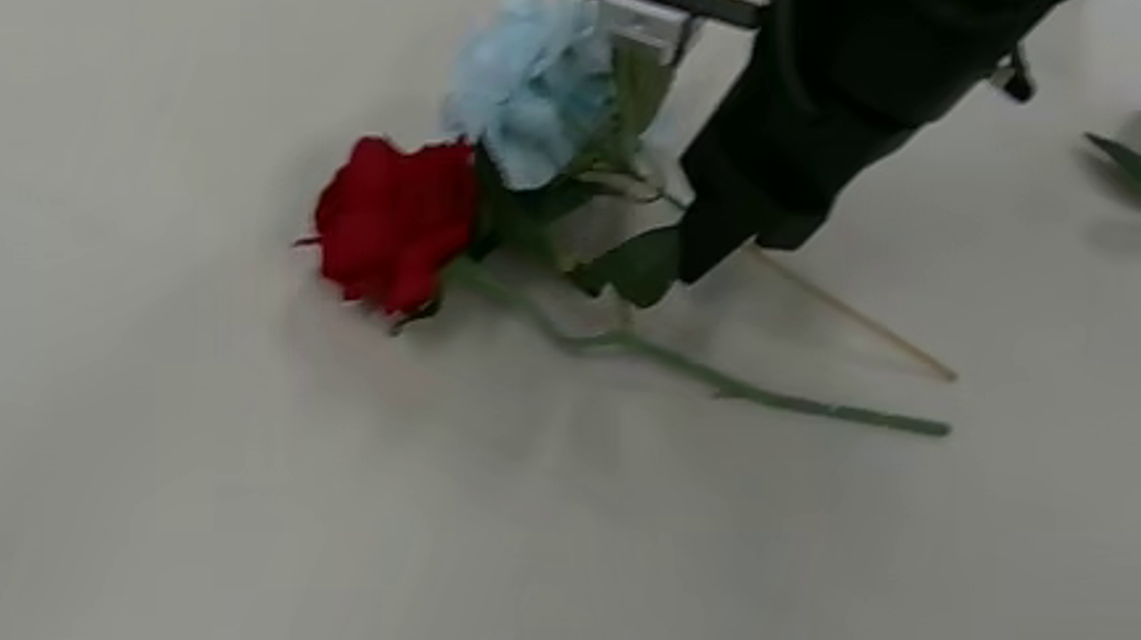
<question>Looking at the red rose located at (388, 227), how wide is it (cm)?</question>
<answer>6.9 cm</answer>
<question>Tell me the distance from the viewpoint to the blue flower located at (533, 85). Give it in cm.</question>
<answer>45.7 cm</answer>
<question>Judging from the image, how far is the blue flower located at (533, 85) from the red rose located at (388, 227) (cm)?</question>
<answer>9.3 cm</answer>
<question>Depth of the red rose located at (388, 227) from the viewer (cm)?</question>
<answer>42.1 cm</answer>
